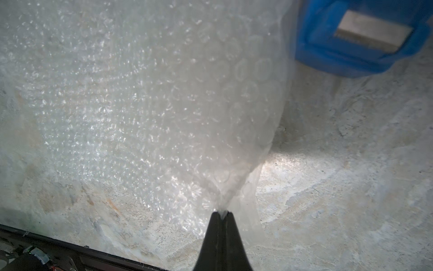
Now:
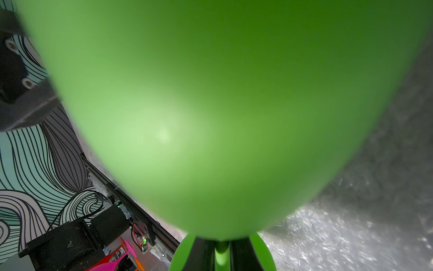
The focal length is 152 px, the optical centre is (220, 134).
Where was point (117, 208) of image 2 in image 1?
[28, 257]
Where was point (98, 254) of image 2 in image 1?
out of view
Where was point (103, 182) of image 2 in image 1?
[1, 234]
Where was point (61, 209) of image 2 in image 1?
out of view
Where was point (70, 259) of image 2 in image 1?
out of view
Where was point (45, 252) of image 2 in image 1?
out of view
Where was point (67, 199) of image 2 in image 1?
out of view
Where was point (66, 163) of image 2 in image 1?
out of view
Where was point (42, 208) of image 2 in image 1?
out of view
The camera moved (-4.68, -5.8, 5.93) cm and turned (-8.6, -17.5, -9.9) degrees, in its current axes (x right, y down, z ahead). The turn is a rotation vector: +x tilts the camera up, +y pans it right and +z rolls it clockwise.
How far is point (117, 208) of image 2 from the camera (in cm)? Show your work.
In image 1: (28, 257)
Lens distortion: small, but non-square pixels can throw off triangulation
Depth by eye ~ 34.3 cm
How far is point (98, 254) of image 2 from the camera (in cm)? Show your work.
In image 1: out of view, so can't triangulate
Depth by eye ~ 29.8 cm
